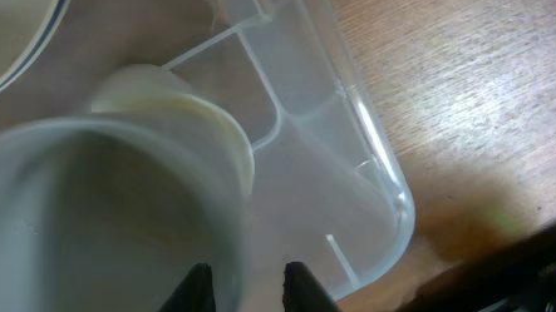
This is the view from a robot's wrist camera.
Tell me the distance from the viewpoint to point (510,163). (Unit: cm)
31.9cm
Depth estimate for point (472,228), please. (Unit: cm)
33.6cm
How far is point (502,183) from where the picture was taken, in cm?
32.5cm
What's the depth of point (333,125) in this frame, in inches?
11.0in
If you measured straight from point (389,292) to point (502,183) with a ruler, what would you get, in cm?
12.4cm
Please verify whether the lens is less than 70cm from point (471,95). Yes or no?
Yes
